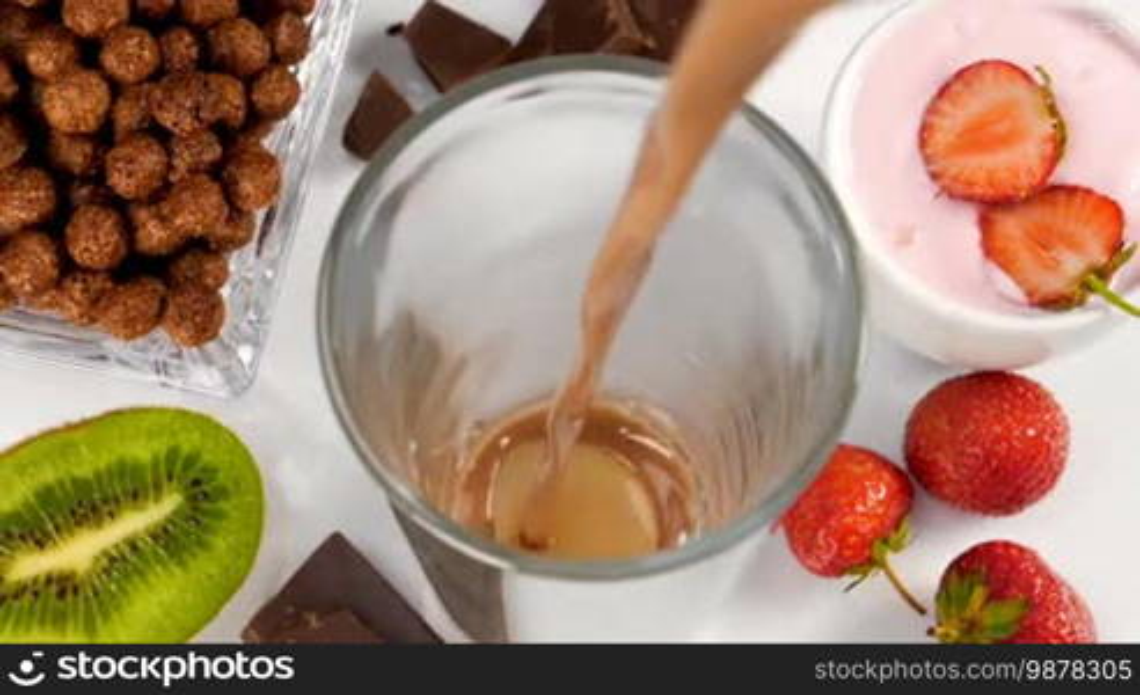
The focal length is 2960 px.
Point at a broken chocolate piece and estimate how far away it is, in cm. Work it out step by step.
Position in the image: (337, 596)
Opposite edges: (269, 601), (422, 619)
Size in pixels = √((422 − 269)² + (619 − 601)²) = 154 px
Real size ≈ 3.0 cm
Distance from the camera = focal length × real size / size in pixels = 2960 × 3.0 / 154 = 57.7 cm
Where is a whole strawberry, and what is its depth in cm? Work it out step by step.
Position in the image: (853, 520)
Opposite edges: (849, 587), (863, 450)
Size in pixels = √((863 − 849)² + (587 − 450)²) = 138 px
Real size ≈ 2.7 cm
Distance from the camera = focal length × real size / size in pixels = 2960 × 2.7 / 138 = 57.9 cm
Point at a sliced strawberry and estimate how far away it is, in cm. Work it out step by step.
Position in the image: (992, 133)
Opposite edges: (932, 177), (1050, 91)
Size in pixels = √((1050 − 932)² + (177 − 91)²) = 146 px
Real size ≈ 2.9 cm
Distance from the camera = focal length × real size / size in pixels = 2960 × 2.9 / 146 = 58.8 cm
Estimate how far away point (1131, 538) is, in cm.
59.8
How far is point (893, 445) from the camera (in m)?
0.603
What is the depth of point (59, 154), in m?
0.567
